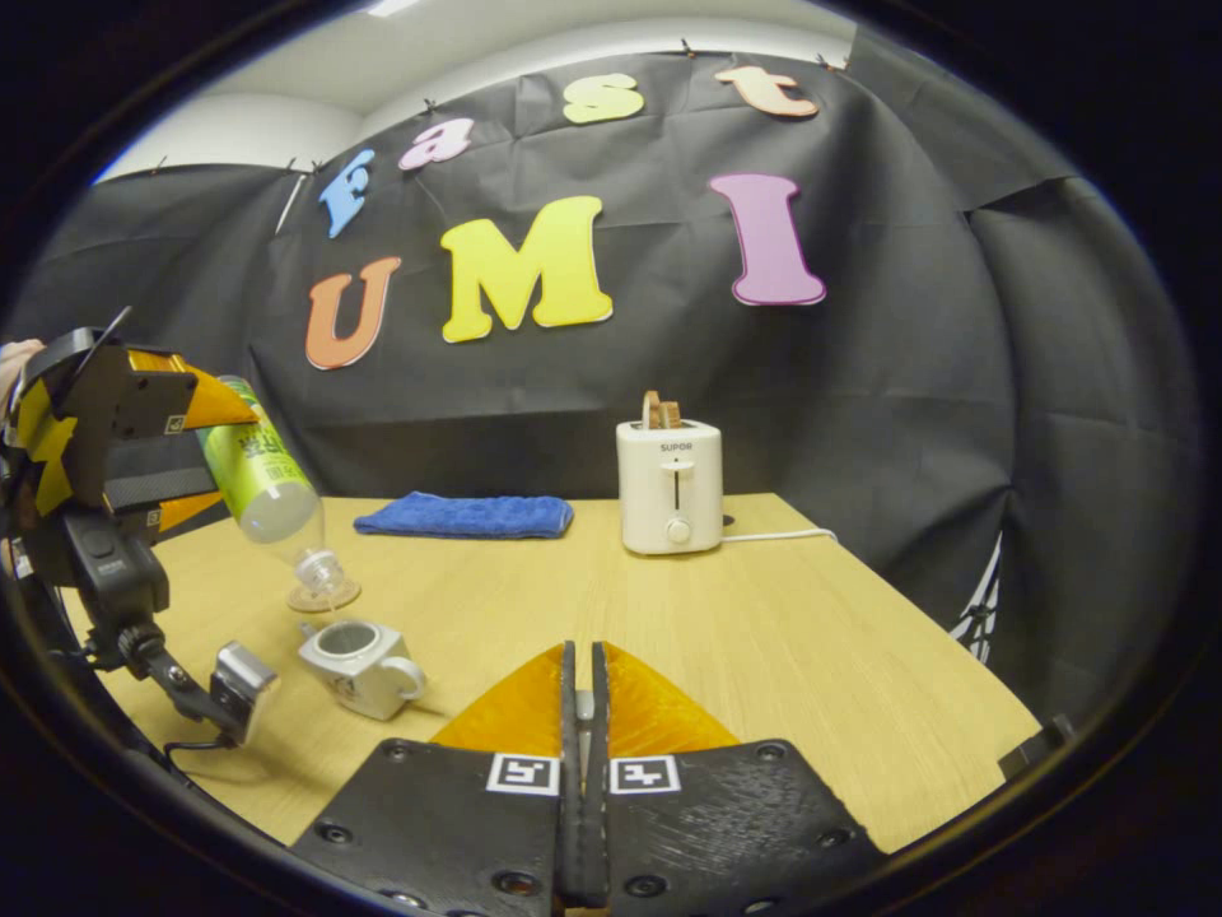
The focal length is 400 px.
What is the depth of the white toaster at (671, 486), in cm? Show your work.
Physical span ≈ 12.5 cm
Edges: (618, 489), (722, 484)
Span in the image = √((722 − 618)² + (489 − 484)²) = 104 px
Distance from the camera = focal length × physical span / span in the image = 400 × 12.5 / 104 = 48.1 cm
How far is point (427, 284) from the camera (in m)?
0.74
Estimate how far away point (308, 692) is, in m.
0.20
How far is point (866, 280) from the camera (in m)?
0.50
